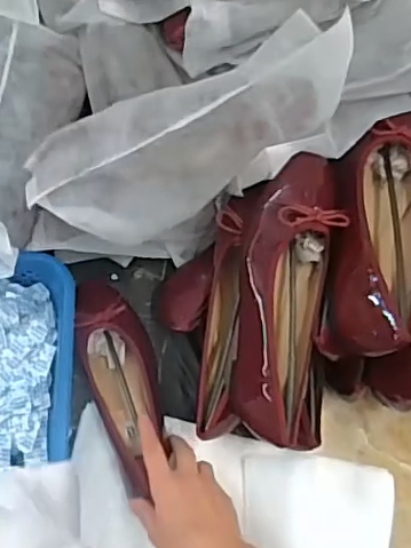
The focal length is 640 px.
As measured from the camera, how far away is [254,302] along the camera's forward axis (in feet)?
1.95

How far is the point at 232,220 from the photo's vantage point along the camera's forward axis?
1.991ft

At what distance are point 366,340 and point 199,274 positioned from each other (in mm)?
198

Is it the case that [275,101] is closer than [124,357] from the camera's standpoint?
Yes

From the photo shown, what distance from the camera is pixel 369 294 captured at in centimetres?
56.3

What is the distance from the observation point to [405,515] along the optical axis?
2.104 ft

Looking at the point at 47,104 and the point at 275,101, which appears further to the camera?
the point at 47,104

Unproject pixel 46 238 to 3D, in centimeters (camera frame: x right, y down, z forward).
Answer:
(-16.7, -3.7, 66.6)

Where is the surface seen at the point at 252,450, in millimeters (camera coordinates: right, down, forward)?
(49, 182, 653)

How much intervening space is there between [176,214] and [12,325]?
0.22 meters

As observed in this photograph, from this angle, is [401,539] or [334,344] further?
[401,539]

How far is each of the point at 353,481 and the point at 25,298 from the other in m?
0.38

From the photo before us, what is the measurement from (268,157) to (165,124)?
9.2 cm

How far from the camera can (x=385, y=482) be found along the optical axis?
632 millimetres

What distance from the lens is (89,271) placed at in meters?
0.71

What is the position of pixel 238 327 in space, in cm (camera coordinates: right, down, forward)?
(3.1, 5.2, 60.8)

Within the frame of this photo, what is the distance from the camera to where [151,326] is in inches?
27.60

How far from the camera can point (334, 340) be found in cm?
57.3

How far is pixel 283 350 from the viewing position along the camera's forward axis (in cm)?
58.8

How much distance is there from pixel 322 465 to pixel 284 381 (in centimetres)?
10.6

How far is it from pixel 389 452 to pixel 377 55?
379mm
